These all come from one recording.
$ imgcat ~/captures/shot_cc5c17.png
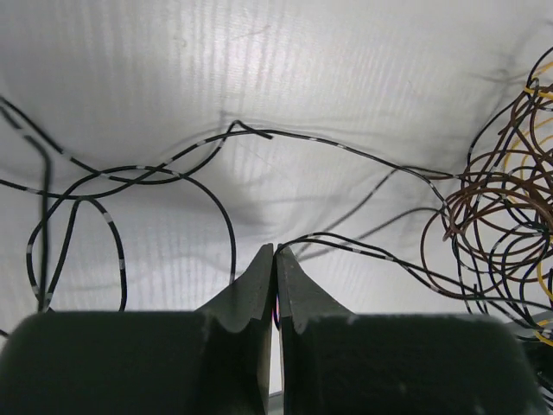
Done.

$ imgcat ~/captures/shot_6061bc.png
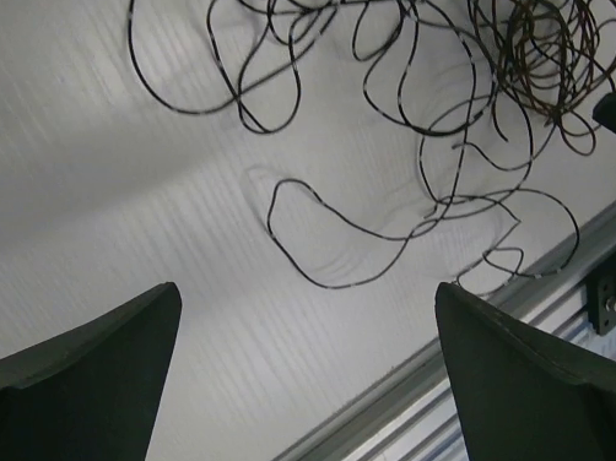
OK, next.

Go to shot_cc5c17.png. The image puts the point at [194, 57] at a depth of 0.110 m.
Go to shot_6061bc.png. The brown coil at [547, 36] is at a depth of 0.293 m.
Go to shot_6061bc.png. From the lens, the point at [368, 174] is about 0.260 m away.
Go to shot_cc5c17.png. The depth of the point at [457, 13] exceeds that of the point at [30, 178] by 0.024 m.
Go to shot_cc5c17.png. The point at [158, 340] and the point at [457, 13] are 0.170 m apart.
